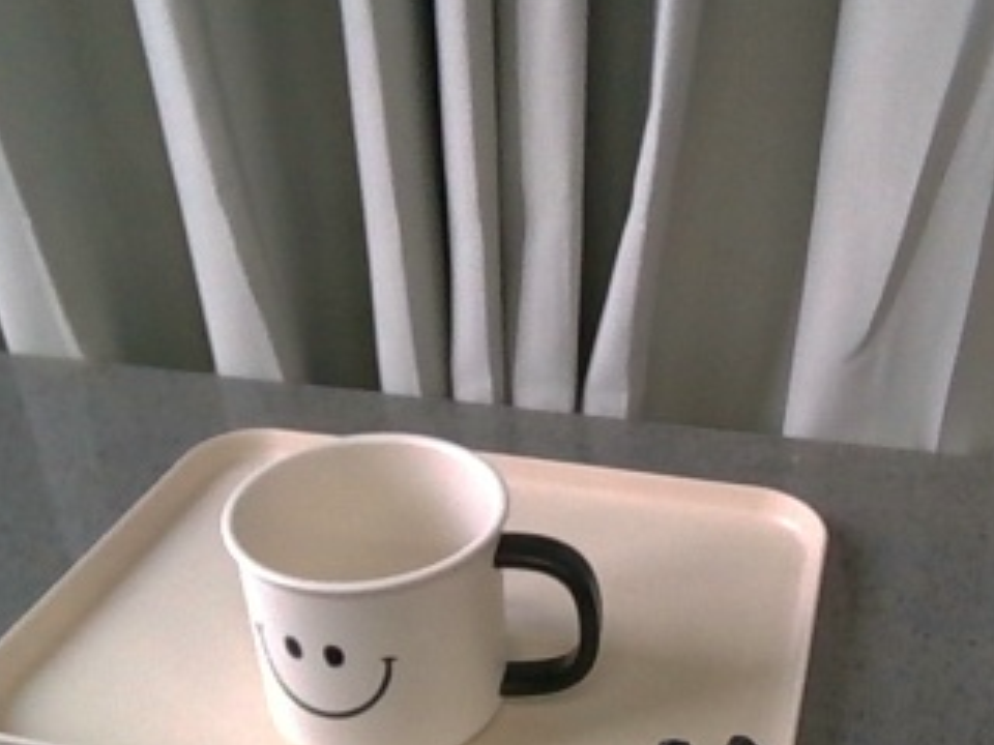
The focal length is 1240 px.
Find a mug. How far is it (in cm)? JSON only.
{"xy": [371, 544], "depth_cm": 47.0}
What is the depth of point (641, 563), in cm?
54.6
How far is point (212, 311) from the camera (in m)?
0.693
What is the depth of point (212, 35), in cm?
59.0
